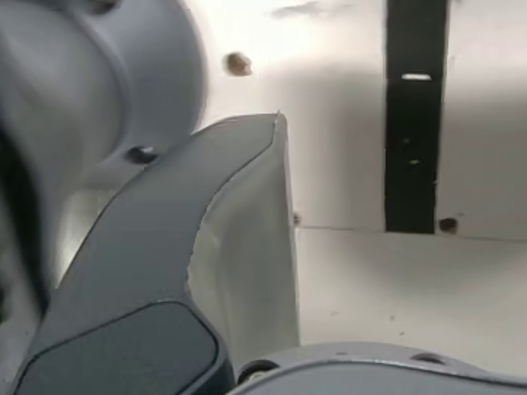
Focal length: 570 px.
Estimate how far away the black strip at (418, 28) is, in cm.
18.4
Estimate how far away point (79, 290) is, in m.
0.077
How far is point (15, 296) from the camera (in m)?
0.141
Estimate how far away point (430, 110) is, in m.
0.199
